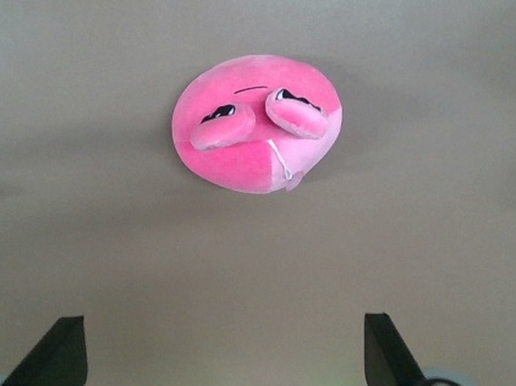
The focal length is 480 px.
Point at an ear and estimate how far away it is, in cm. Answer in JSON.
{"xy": [230, 125], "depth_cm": 41.4}
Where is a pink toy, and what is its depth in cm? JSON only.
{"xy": [257, 119], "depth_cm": 45.1}
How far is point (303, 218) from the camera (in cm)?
63.7
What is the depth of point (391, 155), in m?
0.618
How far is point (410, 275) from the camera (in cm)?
65.6
